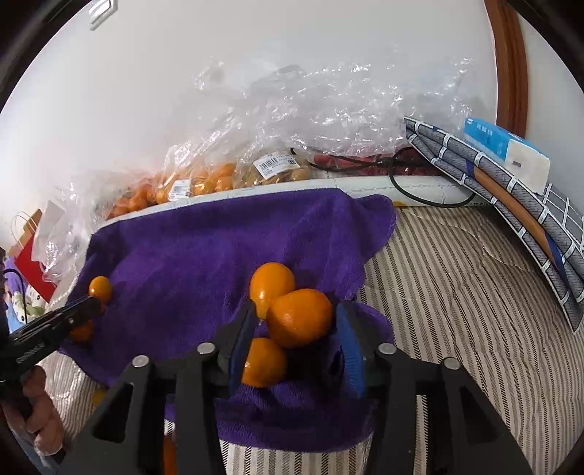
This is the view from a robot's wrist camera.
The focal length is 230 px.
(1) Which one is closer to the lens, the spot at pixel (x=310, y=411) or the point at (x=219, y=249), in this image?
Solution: the spot at pixel (x=310, y=411)
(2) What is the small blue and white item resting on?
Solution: The folded patterned cloth
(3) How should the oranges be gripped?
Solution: Grip them gently around the sides so they don't bruise or roll away.
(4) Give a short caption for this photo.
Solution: Oranges in a purple fabric container
